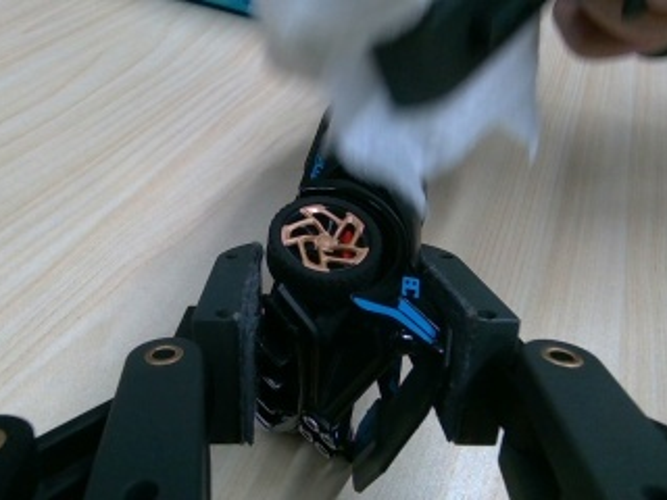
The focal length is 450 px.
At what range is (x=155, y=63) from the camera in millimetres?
234

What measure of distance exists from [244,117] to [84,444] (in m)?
0.182

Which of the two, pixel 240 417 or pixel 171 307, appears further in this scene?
pixel 171 307

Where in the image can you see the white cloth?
[436,115]

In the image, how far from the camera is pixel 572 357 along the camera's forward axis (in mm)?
66

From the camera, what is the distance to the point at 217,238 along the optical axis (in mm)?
167

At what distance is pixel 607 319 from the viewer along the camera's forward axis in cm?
17.2

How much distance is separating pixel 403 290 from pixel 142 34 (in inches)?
9.61

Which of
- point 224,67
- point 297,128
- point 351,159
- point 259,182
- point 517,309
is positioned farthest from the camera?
point 224,67

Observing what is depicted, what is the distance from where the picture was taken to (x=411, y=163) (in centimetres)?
10.2

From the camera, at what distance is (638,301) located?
0.180m

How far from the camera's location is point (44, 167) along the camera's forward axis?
0.175 metres

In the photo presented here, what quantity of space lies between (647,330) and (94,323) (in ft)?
0.627

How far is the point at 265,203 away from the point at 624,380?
0.459 ft

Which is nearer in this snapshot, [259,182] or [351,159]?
[351,159]

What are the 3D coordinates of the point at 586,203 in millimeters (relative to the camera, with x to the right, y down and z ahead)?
(113, -21, 213)

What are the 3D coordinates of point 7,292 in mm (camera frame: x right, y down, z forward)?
(-107, 14, 138)

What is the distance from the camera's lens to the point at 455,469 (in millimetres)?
129

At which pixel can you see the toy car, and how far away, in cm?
(332, 303), 8.3 cm
